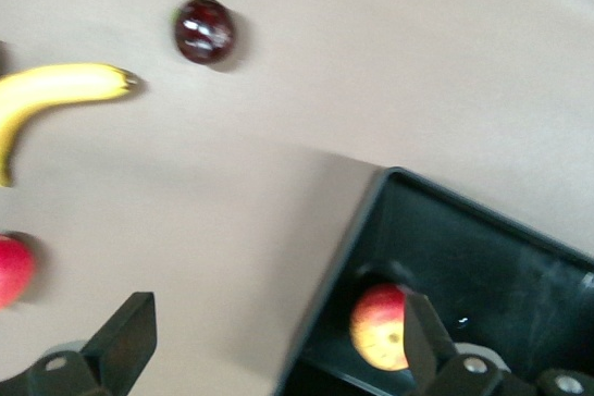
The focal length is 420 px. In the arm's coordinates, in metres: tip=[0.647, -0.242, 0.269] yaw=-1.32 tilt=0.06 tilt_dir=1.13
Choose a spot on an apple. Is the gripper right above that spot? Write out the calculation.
Apple: at (379, 310)
Spot straight below the gripper: (308, 204)
Offset right in the picture ≈ 0.064 m
Offset up in the picture ≈ -0.088 m
Picture right, in the arm's axes = (cos(yaw), sin(yaw)) = (cos(-1.32), sin(-1.32)) = (0.248, -0.969)
Picture up, in the arm's axes = (-sin(yaw), cos(yaw)) = (0.969, 0.248)
Move = offset right × picture right + offset up × picture up = 0.064 × (0.248, -0.969) + (-0.088) × (0.969, 0.248) = (-0.069, -0.084) m
Goal = tip + move = (0.647, -0.242) + (-0.069, -0.084) = (0.578, -0.326) m
Distance to move = √((-0.069)² + (-0.084)²) = 0.109 m
Lined up (within 0.02 m)? 0.109 ≥ 0.02, so no
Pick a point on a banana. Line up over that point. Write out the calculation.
Banana: at (5, 102)
Spot straight below the gripper: (308, 204)
Offset right in the picture ≈ -0.293 m
Offset up in the picture ≈ 0.109 m
Picture right, in the arm's axes = (cos(yaw), sin(yaw)) = (cos(-1.32), sin(-1.32)) = (0.248, -0.969)
Picture up, in the arm's axes = (-sin(yaw), cos(yaw)) = (0.969, 0.248)
Move = offset right × picture right + offset up × picture up = -0.293 × (0.248, -0.969) + 0.109 × (0.969, 0.248) = (0.033, 0.311) m
Goal = tip + move = (0.647, -0.242) + (0.033, 0.311) = (0.680, 0.069) m
Distance to move = √(0.033² + 0.311²) = 0.313 m
Lined up before moving (within 0.02 m)? 0.313 ≥ 0.02, so no
